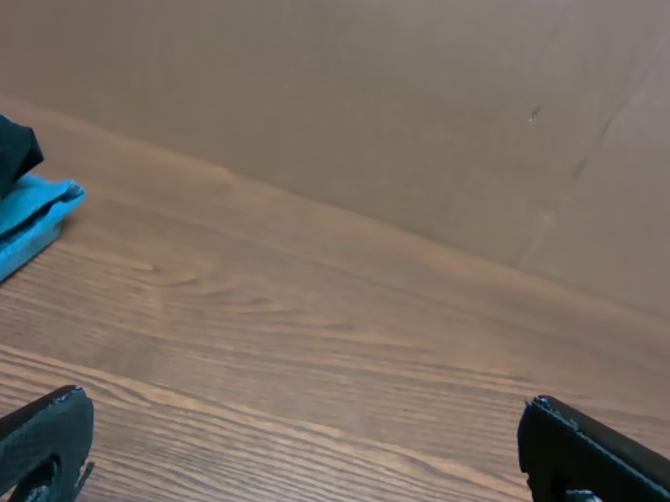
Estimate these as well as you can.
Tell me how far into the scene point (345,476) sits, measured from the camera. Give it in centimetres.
about 28.2 centimetres
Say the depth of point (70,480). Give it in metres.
about 0.085 metres
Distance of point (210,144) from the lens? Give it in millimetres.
about 580 millimetres
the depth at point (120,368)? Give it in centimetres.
about 28.0 centimetres
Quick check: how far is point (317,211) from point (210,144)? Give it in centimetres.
about 16.4 centimetres
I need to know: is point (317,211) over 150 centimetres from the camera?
no
